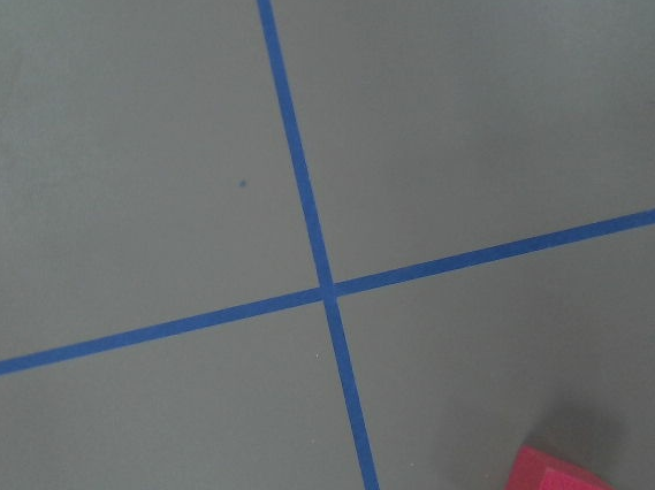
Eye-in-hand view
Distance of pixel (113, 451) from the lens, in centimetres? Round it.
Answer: 38 centimetres, roughly.
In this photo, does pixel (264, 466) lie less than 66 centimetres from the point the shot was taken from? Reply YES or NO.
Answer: YES
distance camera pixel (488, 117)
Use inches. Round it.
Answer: Roughly 15 inches from the viewpoint.
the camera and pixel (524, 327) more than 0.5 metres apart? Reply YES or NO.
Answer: NO
